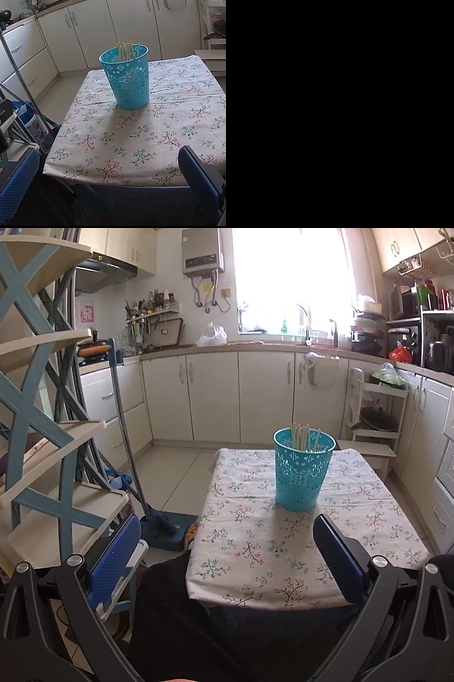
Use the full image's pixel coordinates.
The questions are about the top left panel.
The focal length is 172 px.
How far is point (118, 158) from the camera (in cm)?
36.6
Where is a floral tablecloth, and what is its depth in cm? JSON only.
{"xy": [163, 127], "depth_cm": 41.2}
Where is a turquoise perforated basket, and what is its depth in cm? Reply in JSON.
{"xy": [127, 79], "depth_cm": 43.1}
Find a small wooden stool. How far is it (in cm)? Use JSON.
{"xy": [221, 54], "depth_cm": 95.5}
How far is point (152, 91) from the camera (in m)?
0.546
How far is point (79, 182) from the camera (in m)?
0.348
